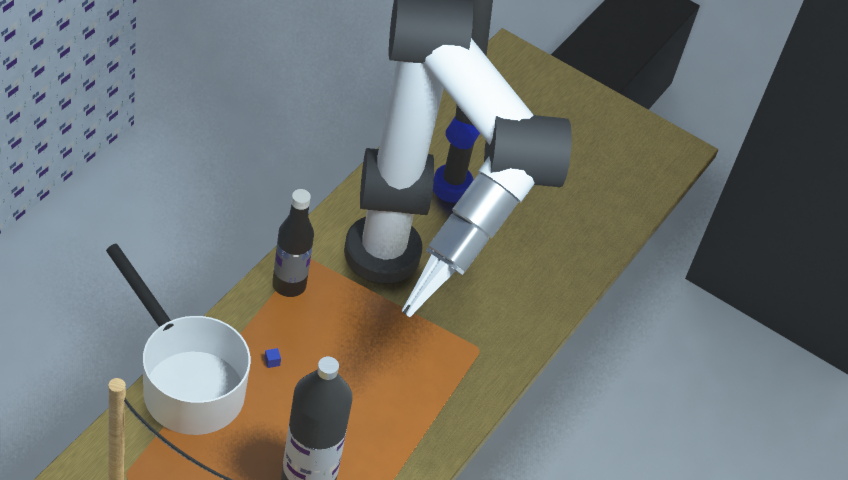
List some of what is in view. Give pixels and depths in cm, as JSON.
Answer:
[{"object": "pot", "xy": [189, 365], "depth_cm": 272.7}]

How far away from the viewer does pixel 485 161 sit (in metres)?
2.473

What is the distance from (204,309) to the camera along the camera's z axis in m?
3.916

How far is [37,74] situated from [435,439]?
152.8 cm

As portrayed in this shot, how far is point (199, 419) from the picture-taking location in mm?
2612

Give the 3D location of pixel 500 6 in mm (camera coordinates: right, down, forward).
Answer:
(221, -675, 4773)

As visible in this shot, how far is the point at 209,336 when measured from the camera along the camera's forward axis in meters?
2.715

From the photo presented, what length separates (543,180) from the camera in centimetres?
246.1

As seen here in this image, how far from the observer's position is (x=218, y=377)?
2.720m

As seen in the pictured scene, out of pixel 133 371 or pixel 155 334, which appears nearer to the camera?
pixel 155 334

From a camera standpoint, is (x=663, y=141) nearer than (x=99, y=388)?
Yes

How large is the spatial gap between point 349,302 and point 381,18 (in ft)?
6.376

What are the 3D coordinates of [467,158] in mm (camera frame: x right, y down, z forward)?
(79, -147, 2986)

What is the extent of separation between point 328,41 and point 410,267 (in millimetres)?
1794

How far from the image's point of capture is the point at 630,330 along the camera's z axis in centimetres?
406.6

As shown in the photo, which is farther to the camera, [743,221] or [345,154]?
[345,154]

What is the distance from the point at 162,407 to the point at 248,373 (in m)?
0.145

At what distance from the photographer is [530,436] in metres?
3.819
